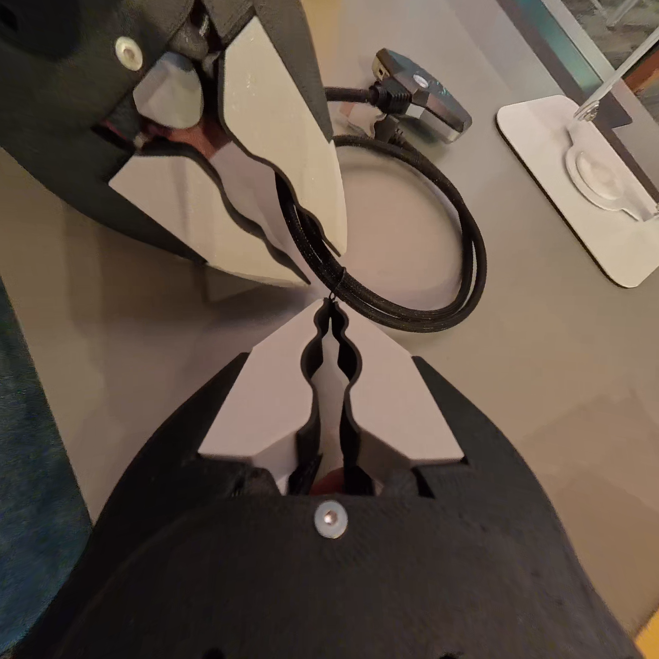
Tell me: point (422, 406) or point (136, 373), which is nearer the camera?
point (422, 406)
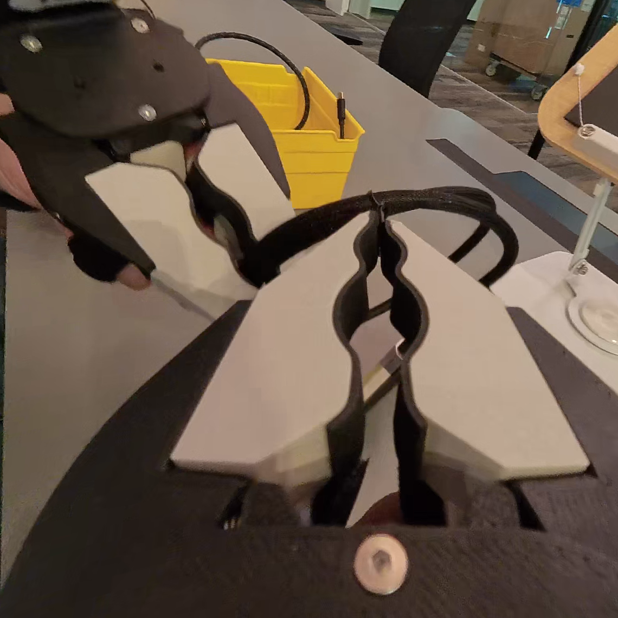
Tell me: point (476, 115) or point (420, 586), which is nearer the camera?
point (420, 586)
